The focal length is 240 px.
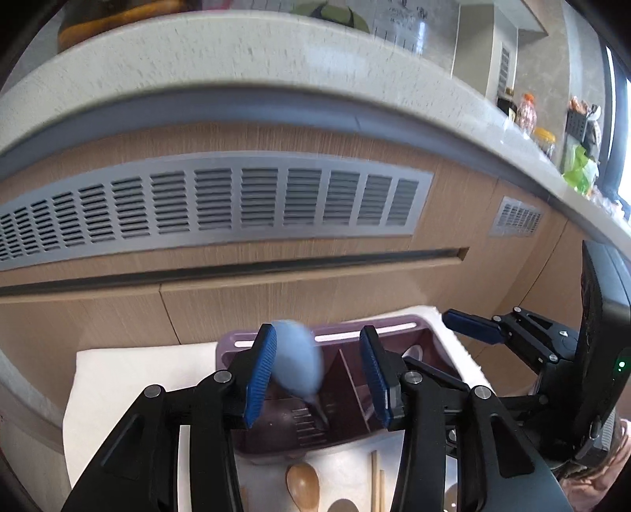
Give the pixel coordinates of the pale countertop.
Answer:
(236, 63)

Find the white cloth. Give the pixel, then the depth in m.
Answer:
[130,378], 0.188 m

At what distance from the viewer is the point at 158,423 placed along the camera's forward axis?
50 mm

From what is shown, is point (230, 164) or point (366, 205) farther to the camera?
point (366, 205)

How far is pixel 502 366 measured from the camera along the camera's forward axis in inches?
22.92

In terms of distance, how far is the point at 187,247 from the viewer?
0.194m

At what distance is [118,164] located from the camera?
0.423 feet

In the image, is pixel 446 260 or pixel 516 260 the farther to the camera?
pixel 516 260

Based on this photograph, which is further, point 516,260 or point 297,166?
point 516,260

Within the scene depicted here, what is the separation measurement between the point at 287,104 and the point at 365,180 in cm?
10.0

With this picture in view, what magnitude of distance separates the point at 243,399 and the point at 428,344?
176mm

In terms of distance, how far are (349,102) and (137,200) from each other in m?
0.188

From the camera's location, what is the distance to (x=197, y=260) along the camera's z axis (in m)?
0.206

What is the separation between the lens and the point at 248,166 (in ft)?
0.569

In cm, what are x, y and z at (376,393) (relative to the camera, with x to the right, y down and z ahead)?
(2.2, 4.6, 7.8)

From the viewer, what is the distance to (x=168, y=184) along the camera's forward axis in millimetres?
157

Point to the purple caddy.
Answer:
(430,334)

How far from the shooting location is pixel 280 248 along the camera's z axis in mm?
229

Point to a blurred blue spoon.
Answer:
(299, 360)

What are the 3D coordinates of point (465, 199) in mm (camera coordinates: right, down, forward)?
(198, -88, 272)

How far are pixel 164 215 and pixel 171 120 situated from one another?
0.078 meters
